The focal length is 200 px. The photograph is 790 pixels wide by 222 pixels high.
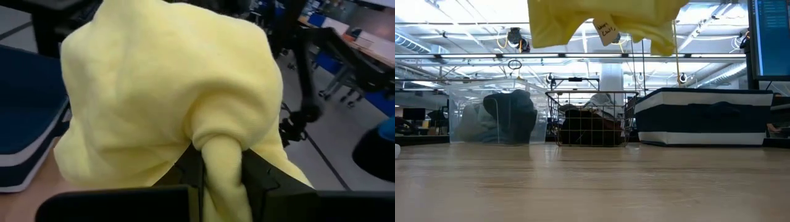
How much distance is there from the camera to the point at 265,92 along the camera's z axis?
0.287ft

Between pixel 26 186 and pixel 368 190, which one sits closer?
pixel 26 186

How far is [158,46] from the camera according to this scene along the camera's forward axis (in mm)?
87

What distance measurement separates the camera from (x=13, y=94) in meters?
0.460

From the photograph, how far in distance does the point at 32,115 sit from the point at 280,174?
0.583 metres

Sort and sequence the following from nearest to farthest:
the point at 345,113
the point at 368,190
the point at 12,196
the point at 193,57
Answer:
the point at 193,57
the point at 12,196
the point at 368,190
the point at 345,113

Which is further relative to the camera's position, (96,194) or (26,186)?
(26,186)

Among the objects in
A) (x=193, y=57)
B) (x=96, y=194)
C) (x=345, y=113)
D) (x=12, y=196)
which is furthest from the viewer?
(x=345, y=113)

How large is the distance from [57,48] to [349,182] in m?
2.627

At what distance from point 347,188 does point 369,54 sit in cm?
243.1

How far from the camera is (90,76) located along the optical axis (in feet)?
0.325

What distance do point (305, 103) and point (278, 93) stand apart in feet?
2.105

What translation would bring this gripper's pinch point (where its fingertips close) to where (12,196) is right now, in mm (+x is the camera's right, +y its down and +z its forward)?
(-323, 121, 223)

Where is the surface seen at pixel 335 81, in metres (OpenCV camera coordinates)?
(2.511, -0.576, 3.646)

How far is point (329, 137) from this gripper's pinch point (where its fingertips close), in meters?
3.083

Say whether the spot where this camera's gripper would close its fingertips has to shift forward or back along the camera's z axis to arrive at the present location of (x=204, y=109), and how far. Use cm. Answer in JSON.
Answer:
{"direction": "back", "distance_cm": 2.3}

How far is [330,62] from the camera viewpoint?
4.007m

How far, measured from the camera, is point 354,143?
2.745 meters

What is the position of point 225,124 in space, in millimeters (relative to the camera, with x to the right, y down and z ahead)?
(11, 5, 83)

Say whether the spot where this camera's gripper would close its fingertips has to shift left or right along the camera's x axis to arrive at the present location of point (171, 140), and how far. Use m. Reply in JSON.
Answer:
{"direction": "left", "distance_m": 0.024}

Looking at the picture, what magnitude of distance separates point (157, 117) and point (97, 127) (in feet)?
0.107

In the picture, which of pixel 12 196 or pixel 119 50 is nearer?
pixel 119 50

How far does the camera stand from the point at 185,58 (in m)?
0.085

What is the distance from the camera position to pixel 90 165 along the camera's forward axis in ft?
0.356

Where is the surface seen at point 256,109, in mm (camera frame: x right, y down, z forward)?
(25, -2, 86)

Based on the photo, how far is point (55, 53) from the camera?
2.564 feet

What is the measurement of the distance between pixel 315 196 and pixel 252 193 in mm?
34
